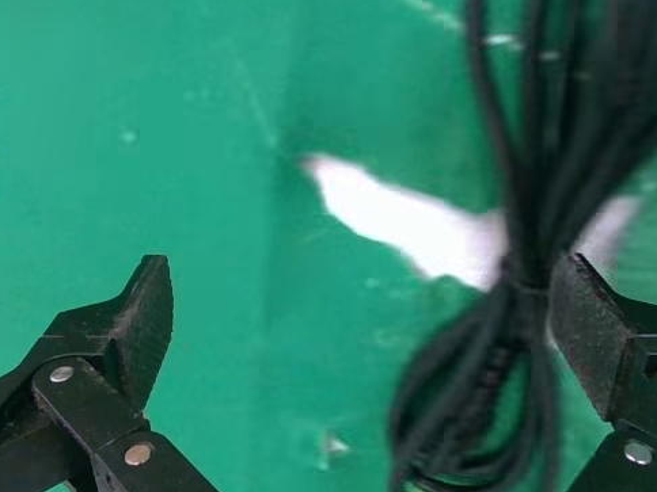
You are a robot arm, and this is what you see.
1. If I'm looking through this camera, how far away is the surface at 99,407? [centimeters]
The depth is 9.6 centimeters.
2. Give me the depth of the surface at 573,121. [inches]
Roughly 6.1 inches from the viewpoint.
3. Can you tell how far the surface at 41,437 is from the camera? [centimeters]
Looks like 10.0 centimeters.
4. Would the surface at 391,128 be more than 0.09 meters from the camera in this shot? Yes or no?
Yes.
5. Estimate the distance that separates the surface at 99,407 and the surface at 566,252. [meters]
Somewhere around 0.116 meters.
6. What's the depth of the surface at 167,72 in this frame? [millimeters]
Its depth is about 208 millimeters.
